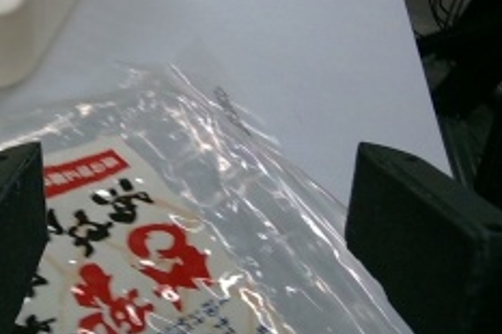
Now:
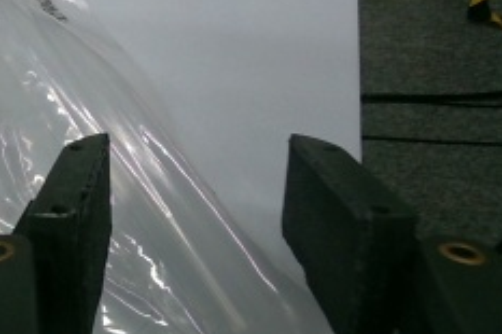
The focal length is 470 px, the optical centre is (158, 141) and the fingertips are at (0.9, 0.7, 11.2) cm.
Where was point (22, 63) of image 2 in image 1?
[272, 186]
